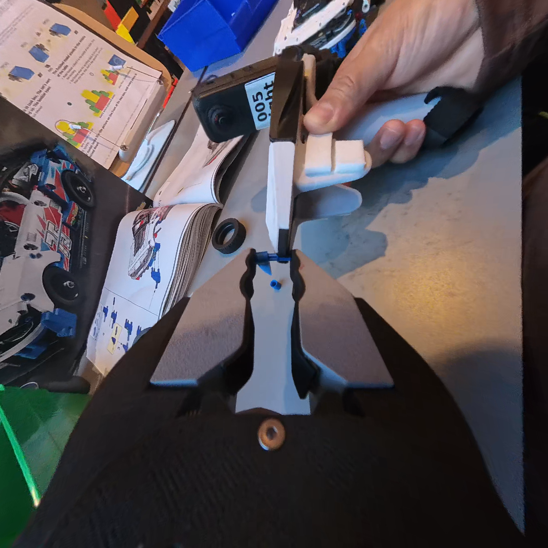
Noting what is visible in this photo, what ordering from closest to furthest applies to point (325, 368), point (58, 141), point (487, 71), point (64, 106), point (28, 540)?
point (28, 540), point (325, 368), point (487, 71), point (58, 141), point (64, 106)

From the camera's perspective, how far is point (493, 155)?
15.8 centimetres

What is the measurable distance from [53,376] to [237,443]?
0.417 metres

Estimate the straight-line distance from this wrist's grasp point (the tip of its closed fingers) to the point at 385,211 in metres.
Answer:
0.103

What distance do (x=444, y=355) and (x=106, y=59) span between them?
0.748 m

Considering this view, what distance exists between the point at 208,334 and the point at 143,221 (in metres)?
0.333

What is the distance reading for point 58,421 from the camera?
213 millimetres

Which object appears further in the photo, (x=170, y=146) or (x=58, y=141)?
(x=170, y=146)

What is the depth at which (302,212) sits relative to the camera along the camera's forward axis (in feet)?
0.536

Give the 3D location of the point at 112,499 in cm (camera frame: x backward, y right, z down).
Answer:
(-4.1, -2.9, 4.0)

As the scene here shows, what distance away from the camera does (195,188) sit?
1.075 ft

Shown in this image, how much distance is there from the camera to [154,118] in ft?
1.637

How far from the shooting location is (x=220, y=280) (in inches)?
4.10

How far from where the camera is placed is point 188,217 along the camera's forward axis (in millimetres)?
286

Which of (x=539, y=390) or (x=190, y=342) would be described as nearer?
(x=190, y=342)

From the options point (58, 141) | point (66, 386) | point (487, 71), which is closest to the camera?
point (487, 71)

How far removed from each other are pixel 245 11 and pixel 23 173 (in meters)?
0.514

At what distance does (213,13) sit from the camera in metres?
0.454

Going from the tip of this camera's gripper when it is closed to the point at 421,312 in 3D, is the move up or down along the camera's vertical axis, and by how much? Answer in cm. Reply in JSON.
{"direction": "down", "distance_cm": 4.0}

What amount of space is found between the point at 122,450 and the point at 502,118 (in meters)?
0.271

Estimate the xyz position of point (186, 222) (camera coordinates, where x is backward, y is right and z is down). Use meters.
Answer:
(-0.283, -0.108, -0.063)

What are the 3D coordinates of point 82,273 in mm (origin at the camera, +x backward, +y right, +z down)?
(-369, -307, 0)

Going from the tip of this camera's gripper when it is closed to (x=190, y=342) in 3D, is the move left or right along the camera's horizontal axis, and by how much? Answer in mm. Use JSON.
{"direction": "left", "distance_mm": 27}

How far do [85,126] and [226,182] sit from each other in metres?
0.339

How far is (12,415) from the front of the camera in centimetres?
19.6

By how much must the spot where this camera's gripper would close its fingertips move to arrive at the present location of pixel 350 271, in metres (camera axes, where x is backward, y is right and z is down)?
(-0.031, 0.061, 0.013)

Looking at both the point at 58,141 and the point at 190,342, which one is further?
the point at 58,141
